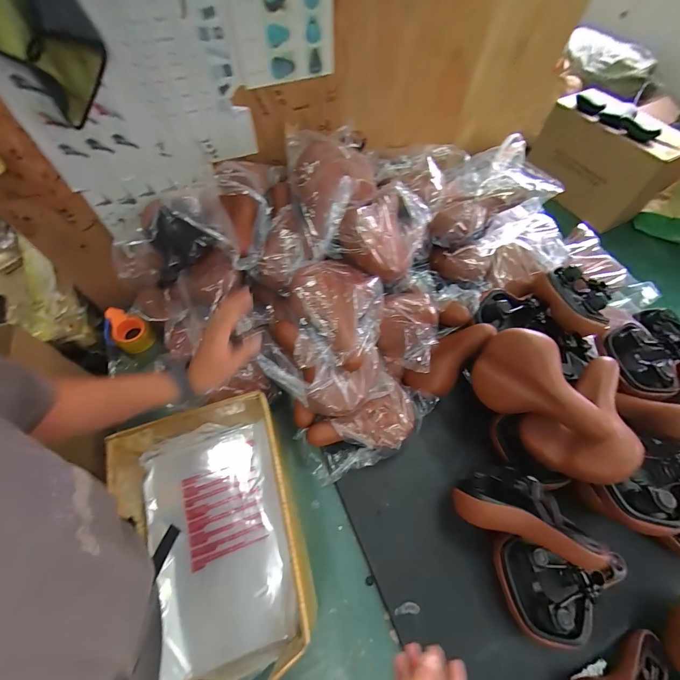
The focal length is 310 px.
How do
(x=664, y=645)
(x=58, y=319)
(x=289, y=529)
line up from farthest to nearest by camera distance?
(x=58, y=319), (x=664, y=645), (x=289, y=529)

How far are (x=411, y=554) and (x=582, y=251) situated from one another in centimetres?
102.3

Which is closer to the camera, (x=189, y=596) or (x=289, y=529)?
(x=289, y=529)

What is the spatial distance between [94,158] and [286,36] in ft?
1.51

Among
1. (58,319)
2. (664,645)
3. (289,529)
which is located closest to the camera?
(289,529)

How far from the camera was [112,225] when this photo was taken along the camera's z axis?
30.36 inches

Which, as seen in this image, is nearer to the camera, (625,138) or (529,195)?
(529,195)

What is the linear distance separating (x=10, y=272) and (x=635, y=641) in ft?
5.63

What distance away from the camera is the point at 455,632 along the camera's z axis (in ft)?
1.98

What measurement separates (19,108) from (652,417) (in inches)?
52.35

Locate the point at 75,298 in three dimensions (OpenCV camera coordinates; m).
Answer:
(-0.751, -0.118, 0.889)

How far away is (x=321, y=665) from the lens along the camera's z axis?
0.58m

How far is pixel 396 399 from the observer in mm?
717

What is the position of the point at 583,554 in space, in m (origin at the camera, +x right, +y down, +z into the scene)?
(0.384, 0.338, 0.493)

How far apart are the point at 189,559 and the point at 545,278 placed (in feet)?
3.30

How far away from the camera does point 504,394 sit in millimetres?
648

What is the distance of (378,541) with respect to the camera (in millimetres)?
682

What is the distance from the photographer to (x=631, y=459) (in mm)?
534

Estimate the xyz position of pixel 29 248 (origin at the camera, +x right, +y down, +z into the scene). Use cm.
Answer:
(-87.3, -25.8, 88.2)

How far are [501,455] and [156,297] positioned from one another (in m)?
0.96

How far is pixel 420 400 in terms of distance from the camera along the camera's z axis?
2.404 ft

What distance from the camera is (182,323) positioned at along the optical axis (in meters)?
0.82

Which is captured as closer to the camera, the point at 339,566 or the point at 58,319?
the point at 339,566
